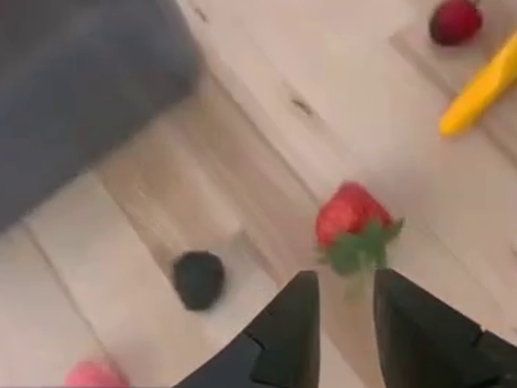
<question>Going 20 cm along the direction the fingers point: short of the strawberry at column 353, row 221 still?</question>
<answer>nope</answer>
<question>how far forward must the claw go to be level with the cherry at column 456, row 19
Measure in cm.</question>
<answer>The cherry at column 456, row 19 lies ahead of the gripper tips, along the gripper axis, by 13.5 cm.</answer>
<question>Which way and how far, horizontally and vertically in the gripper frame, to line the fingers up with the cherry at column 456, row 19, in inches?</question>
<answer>The sideways and vertical offset from the gripper's axis to the cherry at column 456, row 19 is 2.3 in right and 2.3 in up.</answer>
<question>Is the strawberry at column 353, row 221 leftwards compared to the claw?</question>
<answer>nope</answer>
